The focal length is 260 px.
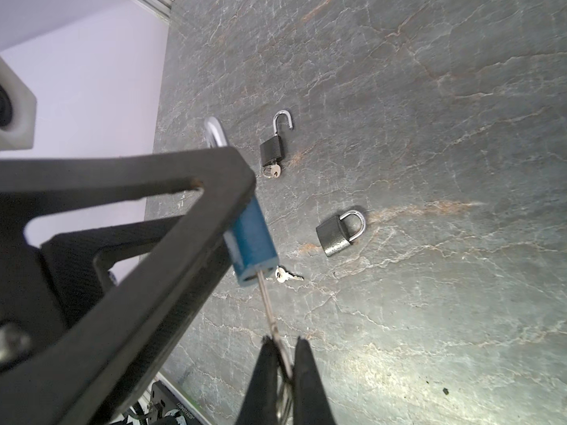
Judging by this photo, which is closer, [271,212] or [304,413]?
[304,413]

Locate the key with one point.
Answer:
(266, 305)

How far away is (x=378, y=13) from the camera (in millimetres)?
263

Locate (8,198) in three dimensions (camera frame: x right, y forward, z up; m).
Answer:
(-0.063, 0.061, 0.003)

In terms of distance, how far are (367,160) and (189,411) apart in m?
0.425

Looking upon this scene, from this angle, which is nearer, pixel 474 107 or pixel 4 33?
pixel 474 107

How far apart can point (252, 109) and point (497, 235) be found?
12.36 inches

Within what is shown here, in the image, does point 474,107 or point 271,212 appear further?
point 271,212

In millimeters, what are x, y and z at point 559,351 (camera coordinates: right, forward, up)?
(172, 167, -81)

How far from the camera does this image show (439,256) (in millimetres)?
213

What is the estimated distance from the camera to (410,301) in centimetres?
22.4

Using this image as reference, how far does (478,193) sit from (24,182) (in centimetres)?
24.9

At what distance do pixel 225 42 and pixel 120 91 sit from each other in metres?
0.295

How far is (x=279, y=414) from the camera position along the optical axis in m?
0.064

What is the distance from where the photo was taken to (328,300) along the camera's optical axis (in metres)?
0.274

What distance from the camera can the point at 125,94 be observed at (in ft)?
1.907

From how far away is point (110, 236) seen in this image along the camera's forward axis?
0.109 metres

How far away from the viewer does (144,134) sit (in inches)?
23.94
